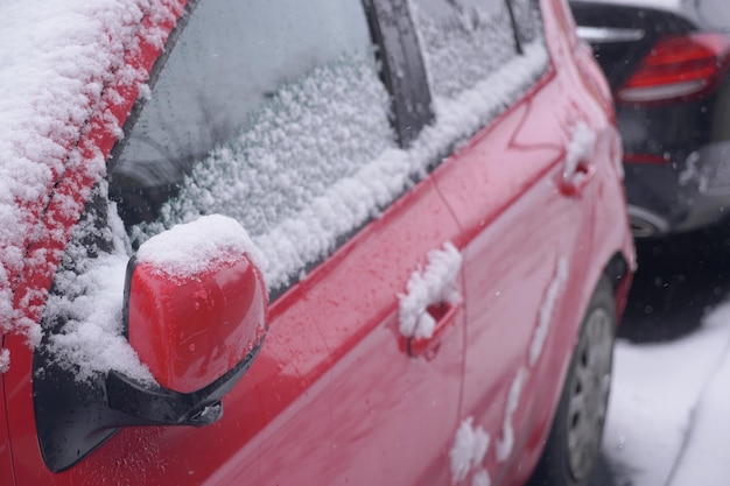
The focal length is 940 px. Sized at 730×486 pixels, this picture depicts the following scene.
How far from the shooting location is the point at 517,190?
2127 mm

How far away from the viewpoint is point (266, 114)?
152 cm

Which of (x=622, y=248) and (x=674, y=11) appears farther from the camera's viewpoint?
(x=674, y=11)

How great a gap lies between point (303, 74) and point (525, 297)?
83 centimetres

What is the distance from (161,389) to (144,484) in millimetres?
167

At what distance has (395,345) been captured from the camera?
5.38 feet

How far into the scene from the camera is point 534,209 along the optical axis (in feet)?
7.20

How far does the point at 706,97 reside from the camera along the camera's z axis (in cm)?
400

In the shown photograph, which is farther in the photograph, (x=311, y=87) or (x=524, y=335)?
(x=524, y=335)

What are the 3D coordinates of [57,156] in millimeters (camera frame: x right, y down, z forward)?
(-372, -105, 1141)

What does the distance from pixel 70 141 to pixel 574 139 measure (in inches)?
63.8

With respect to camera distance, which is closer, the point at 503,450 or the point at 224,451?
the point at 224,451

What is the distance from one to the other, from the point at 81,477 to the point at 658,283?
11.9 feet

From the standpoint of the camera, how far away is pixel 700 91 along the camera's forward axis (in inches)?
157

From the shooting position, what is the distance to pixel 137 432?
3.88 ft

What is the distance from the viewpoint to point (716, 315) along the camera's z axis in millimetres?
3965

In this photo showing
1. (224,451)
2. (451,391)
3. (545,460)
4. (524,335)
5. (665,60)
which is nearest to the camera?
(224,451)

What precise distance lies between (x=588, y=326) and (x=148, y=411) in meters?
1.87

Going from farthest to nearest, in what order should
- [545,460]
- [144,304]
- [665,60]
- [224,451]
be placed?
[665,60]
[545,460]
[224,451]
[144,304]

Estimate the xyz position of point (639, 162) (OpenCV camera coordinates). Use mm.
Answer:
(1178, -345, 4035)

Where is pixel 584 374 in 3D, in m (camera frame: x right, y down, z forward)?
(0.65, 0.39, 2.79)

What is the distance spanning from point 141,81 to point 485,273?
0.94 meters

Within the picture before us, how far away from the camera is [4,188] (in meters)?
1.11
